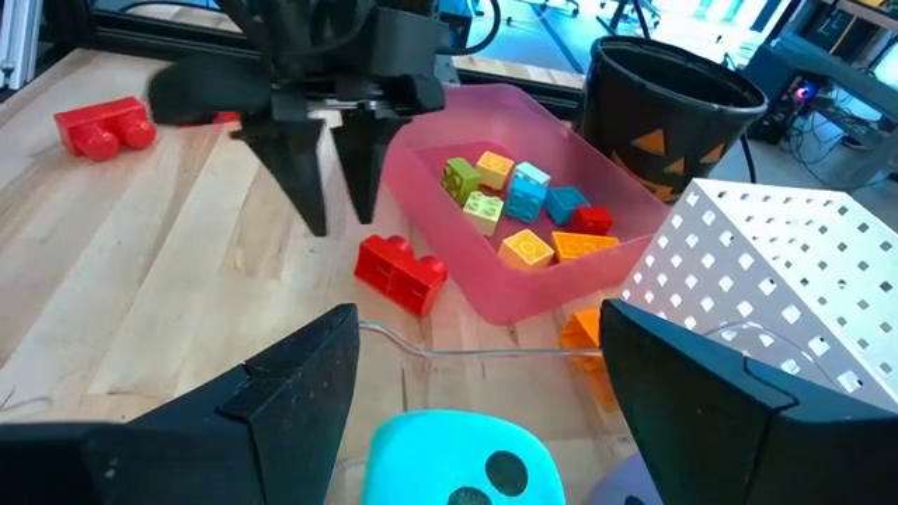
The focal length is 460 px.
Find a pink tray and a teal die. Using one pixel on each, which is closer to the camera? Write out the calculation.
Pink tray: at (477, 286), depth ≈ 34.0 cm
Teal die: at (449, 456), depth ≈ 18.2 cm
Compare the depths: 18.2 < 34.0
Answer: teal die
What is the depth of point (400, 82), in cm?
30.4
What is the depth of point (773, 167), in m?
2.707
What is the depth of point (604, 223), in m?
0.420
